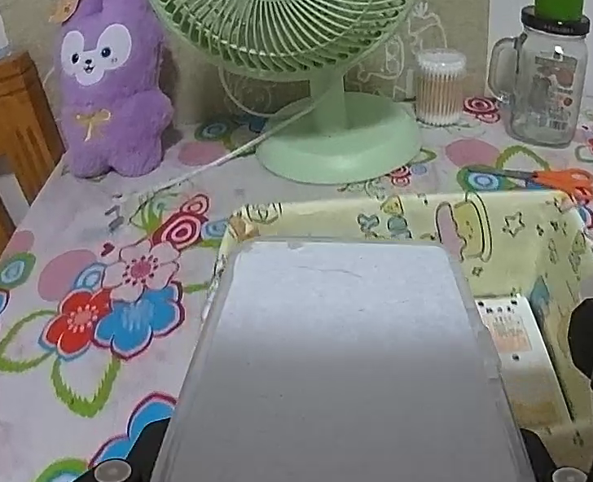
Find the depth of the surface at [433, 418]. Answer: 7.3 centimetres.
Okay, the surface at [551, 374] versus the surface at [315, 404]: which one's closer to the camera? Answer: The surface at [315, 404].
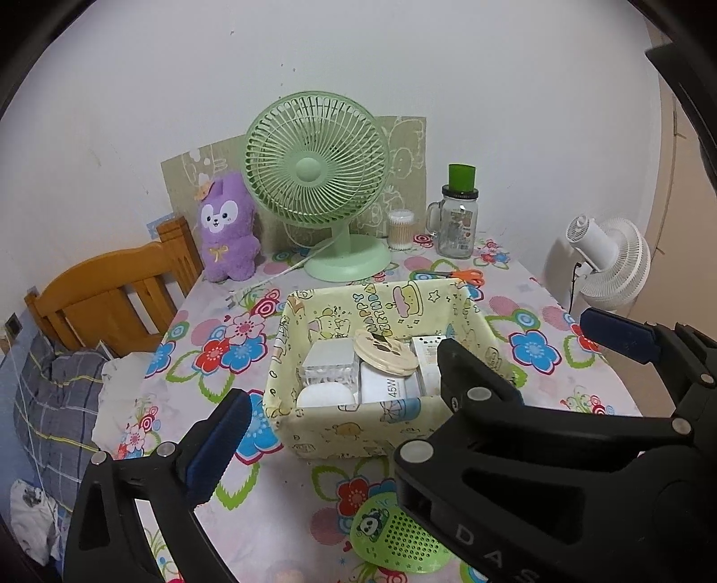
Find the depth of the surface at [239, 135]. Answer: 44.5 centimetres.
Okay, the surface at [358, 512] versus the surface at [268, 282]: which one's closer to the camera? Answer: The surface at [358, 512].
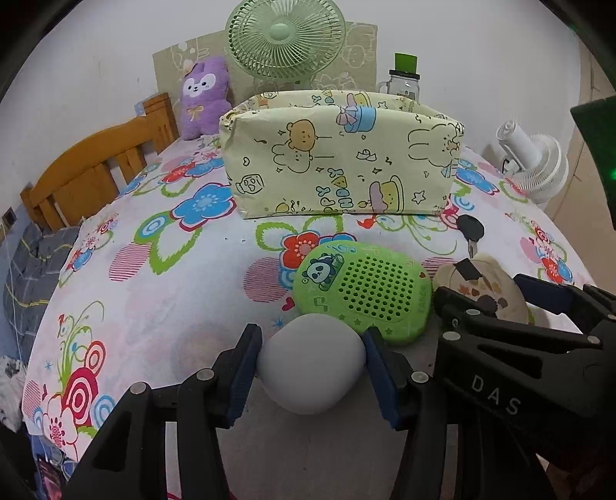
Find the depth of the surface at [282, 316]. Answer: 14.5 centimetres.
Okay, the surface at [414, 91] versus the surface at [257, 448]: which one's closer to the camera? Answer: The surface at [257, 448].
